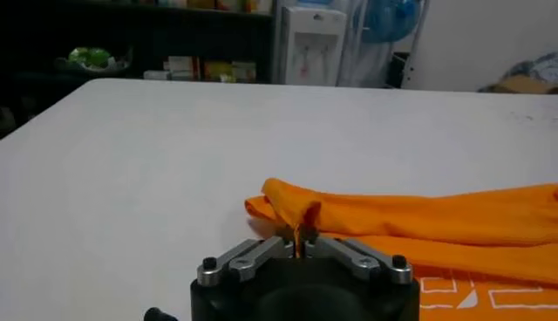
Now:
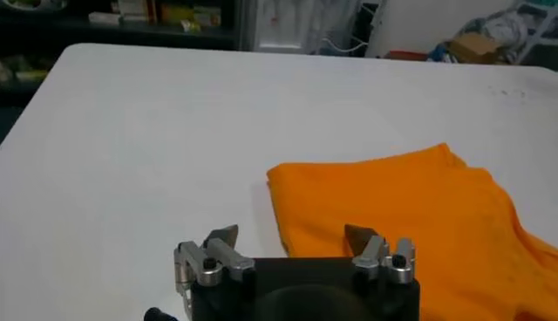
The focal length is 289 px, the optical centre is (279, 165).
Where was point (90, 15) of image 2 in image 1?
[144, 73]
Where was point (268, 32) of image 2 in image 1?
[297, 81]
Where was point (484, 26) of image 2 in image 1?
[532, 69]
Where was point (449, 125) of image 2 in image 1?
[447, 145]
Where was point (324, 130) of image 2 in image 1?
[298, 145]
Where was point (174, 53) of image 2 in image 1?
[178, 85]
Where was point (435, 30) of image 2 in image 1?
[476, 76]
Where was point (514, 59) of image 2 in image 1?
out of view
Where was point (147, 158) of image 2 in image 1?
[111, 161]
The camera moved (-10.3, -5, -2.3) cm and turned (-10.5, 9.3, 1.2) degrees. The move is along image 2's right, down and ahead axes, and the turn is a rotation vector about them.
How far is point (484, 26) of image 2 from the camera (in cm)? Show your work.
In image 1: (532, 69)
Lens distortion: small
Corrected for the turn = (532, 69) rotated by (10.5, -9.3, -1.2) degrees = (472, 17)
Disparity in x = 472 - 484 = -12 px
Pixels from centre = 472 - 279 = 193 px
Depth = (focal length * move right - pixels from centre * move ahead) / disparity = (289 * (-10.3) - 193 * (-2.3)) / (-12) = (-2976.7 - (-443.9)) / (-12) = -2532.8 / (-12) = 211.1 cm
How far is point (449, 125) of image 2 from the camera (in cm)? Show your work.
In image 1: (447, 145)
Lens distortion: small
Corrected for the turn = (447, 145) rotated by (10.5, -9.3, -1.2) degrees = (392, 91)
Disparity in x = 392 - 449 = -57 px
Pixels from centre = 392 - 279 = 113 px
Depth = (focal length * move right - pixels from centre * move ahead) / disparity = (289 * (-10.3) - 113 * (-2.3)) / (-57) = (-2976.7 - (-259.9)) / (-57) = -2716.8 / (-57) = 47.7 cm
